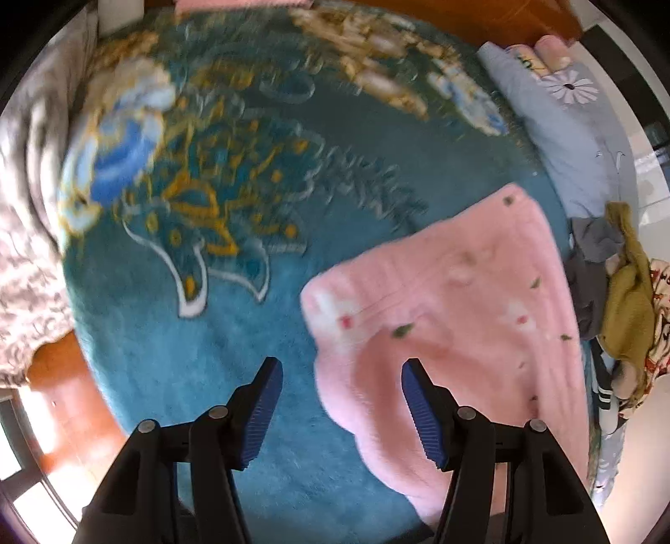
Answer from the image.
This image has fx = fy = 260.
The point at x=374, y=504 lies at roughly 14 cm from the camera.
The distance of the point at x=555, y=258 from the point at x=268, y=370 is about 33 cm.
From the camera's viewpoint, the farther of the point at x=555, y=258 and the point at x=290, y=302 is the point at x=555, y=258.
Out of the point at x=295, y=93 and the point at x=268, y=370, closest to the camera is the point at x=268, y=370.
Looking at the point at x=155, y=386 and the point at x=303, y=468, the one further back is the point at x=303, y=468.
